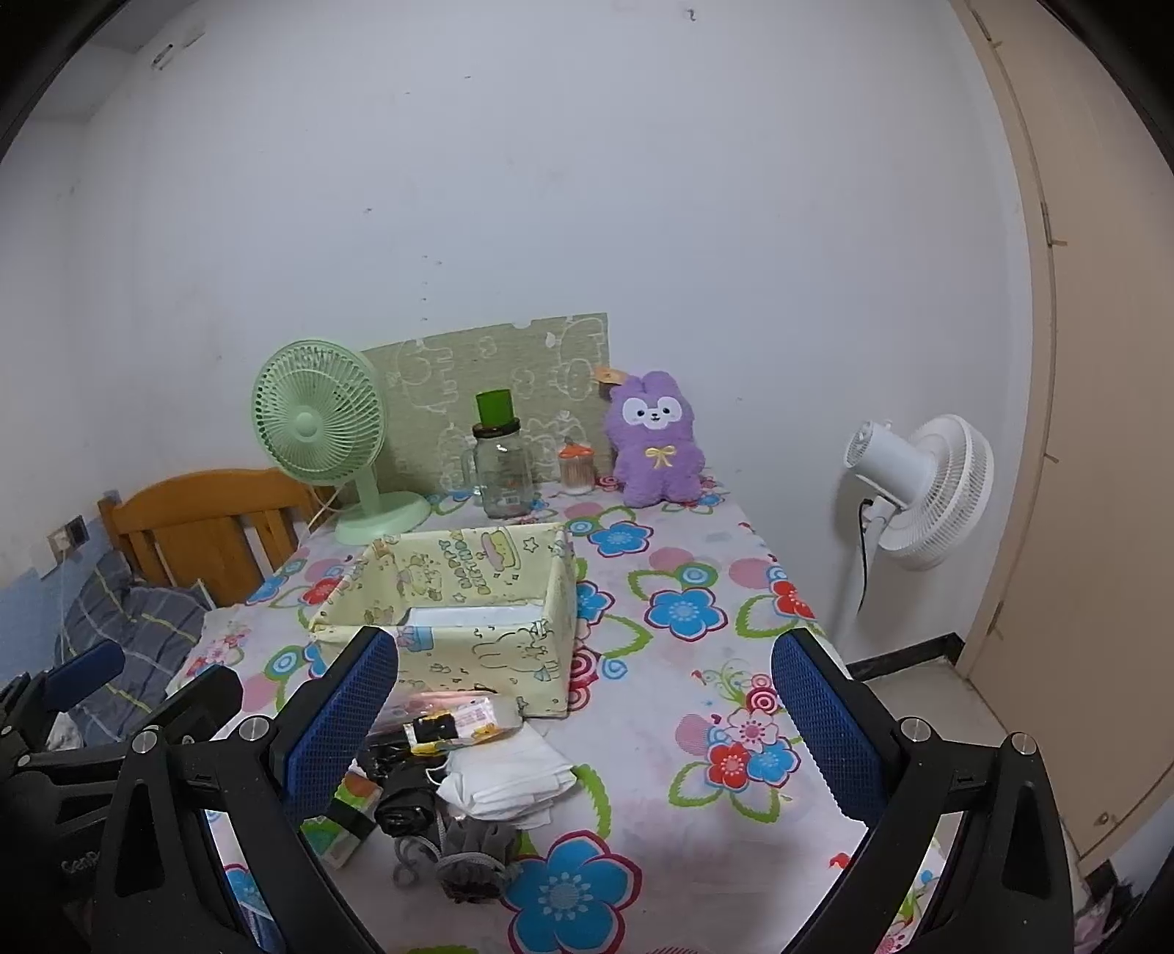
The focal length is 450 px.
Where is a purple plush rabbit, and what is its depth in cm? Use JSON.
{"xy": [656, 440], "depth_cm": 65.2}
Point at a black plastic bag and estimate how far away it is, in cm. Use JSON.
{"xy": [400, 796], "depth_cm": 21.4}
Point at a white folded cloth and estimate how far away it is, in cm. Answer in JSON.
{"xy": [510, 781], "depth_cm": 22.3}
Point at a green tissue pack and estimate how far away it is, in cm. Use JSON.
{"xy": [341, 822], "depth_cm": 21.0}
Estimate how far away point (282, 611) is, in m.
0.48
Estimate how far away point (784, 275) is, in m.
0.67
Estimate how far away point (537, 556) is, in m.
0.43
